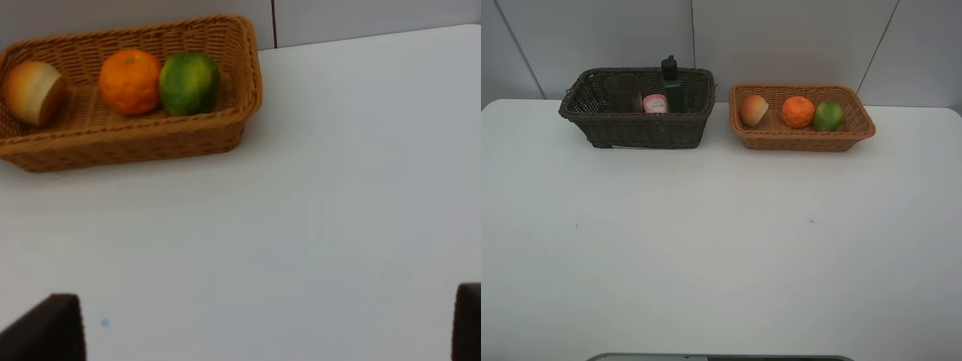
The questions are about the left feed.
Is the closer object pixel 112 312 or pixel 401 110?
pixel 112 312

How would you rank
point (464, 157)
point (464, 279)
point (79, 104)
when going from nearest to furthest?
point (464, 279) → point (464, 157) → point (79, 104)

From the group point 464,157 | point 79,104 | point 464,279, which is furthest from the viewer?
point 79,104

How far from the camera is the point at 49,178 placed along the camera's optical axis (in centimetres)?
55.9

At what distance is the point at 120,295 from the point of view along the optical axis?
44.8 centimetres

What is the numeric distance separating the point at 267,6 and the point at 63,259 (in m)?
0.389

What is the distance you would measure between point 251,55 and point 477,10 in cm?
32.1

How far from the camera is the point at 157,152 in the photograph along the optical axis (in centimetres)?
54.7

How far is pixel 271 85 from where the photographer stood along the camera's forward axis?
2.070 feet

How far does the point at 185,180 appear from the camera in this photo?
0.535 m

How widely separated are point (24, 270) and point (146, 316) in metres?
0.131

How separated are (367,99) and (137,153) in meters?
0.262

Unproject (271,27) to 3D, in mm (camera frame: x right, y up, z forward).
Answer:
(40, 198, 678)

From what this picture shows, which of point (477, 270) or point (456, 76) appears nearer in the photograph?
point (477, 270)

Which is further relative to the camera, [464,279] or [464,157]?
[464,157]

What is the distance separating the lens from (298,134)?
1.854 feet

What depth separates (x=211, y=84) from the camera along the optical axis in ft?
1.829

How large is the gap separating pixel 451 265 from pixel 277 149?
20.8 centimetres

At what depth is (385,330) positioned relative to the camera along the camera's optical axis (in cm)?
40.0

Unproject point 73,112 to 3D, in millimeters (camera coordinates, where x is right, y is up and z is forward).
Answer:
(-200, 80, 634)

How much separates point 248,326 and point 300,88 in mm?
312

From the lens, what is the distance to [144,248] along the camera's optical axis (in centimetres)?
48.1

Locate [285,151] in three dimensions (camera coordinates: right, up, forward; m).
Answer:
(0.047, 0.031, 0.549)
